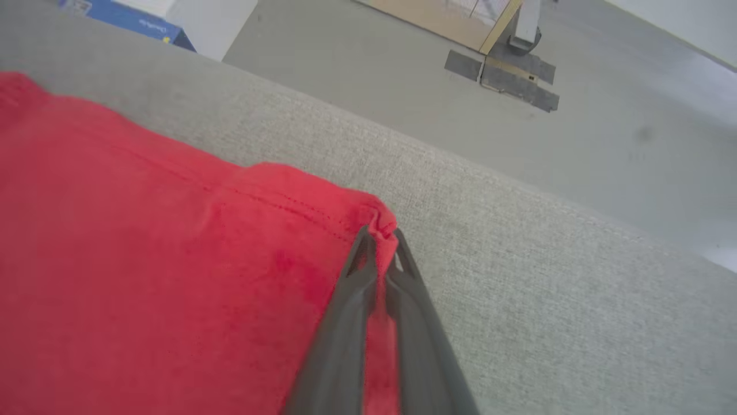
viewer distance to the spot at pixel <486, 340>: 13.7 cm
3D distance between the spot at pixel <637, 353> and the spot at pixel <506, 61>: 68.7 cm
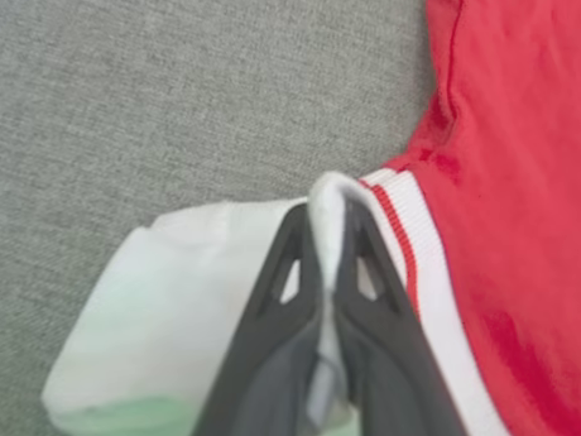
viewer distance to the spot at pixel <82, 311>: 12.6 cm
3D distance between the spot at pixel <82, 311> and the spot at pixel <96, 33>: 7.8 cm
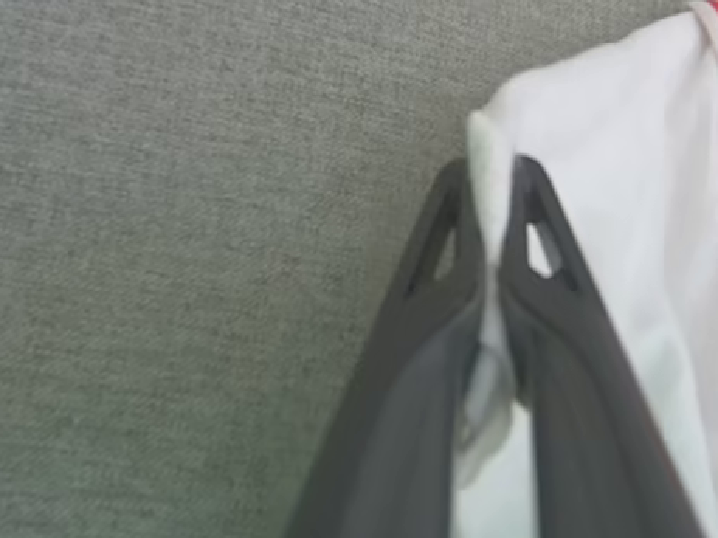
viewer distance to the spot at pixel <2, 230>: 13.9 cm
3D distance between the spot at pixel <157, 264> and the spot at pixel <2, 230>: 2.6 cm
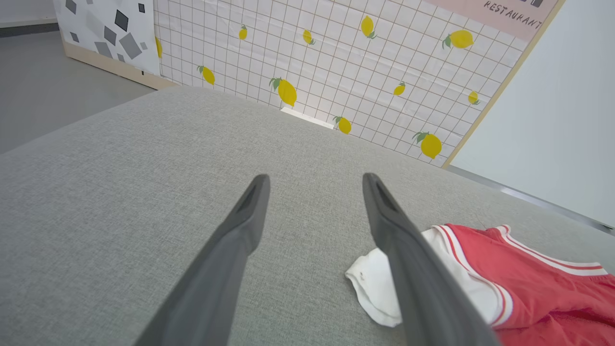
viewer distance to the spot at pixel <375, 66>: 79.8 cm
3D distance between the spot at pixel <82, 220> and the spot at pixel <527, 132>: 135.6 cm
